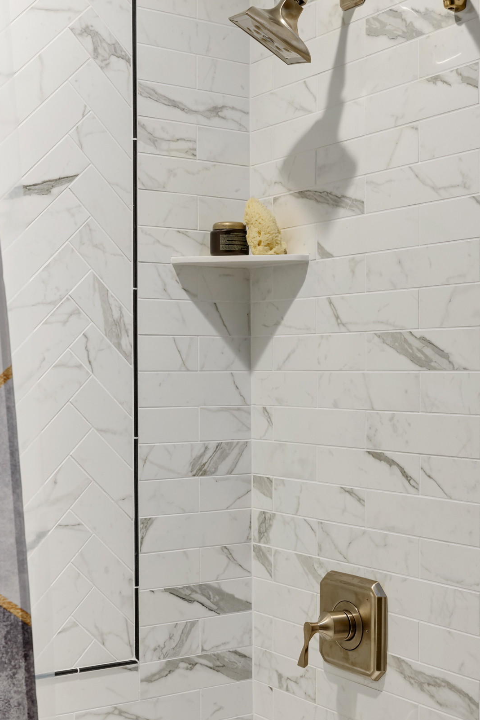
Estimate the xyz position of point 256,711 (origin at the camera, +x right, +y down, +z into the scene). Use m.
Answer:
(0.04, 0.88, 2.07)

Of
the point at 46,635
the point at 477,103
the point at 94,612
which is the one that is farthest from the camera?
the point at 94,612

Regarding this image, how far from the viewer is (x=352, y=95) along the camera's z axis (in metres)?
1.83

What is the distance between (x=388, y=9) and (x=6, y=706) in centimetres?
149

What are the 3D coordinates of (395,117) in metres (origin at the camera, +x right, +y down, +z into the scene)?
(0.31, -0.49, 1.72)

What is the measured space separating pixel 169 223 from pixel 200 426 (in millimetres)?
487

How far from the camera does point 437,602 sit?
1.60 m

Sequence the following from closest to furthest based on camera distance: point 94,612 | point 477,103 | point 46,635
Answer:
point 46,635 → point 477,103 → point 94,612

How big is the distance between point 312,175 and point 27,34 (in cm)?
70

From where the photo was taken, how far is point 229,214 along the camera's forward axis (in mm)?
2095

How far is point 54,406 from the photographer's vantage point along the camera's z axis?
1031mm

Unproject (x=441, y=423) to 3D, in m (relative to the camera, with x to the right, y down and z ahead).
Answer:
(0.38, 0.12, 1.61)

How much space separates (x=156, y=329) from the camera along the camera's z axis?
1959mm

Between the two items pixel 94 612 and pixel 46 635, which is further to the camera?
pixel 94 612

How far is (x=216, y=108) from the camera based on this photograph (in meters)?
2.07

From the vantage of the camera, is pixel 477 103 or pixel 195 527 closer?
pixel 477 103

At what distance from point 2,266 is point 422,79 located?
108 centimetres

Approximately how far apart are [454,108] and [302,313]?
1.88 ft

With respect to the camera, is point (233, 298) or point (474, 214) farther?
point (233, 298)

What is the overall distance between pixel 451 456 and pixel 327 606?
480 mm

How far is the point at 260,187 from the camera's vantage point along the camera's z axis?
211 cm

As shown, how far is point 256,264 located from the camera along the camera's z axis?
6.54ft

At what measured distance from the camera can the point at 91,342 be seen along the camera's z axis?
6.10 ft
